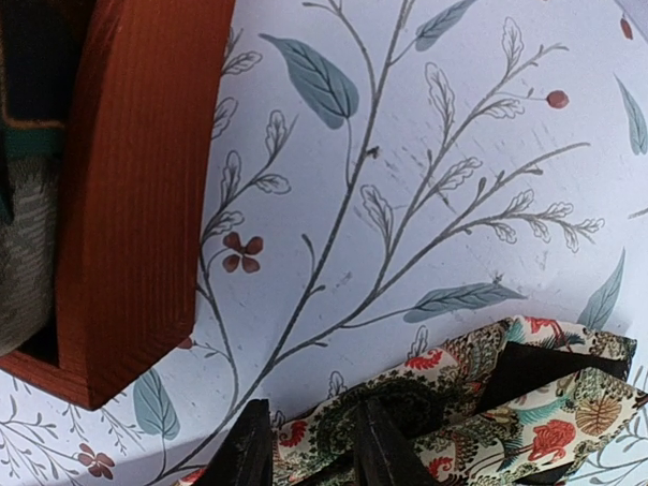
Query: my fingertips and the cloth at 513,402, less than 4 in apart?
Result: Yes
